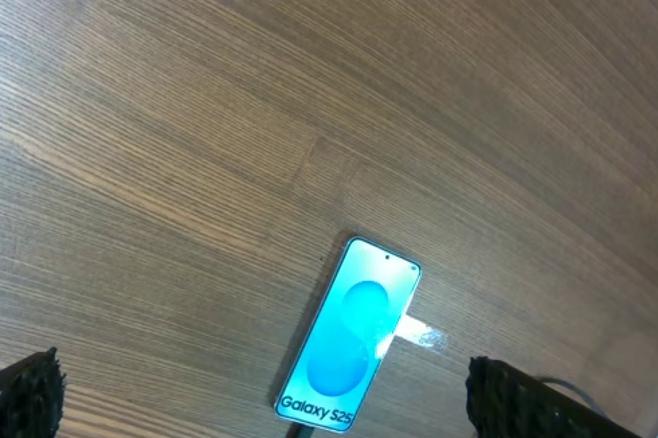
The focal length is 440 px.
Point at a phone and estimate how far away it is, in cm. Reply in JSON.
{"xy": [375, 280], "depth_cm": 32.9}
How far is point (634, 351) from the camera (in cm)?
45.3
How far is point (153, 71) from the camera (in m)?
0.266
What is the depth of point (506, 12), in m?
0.339
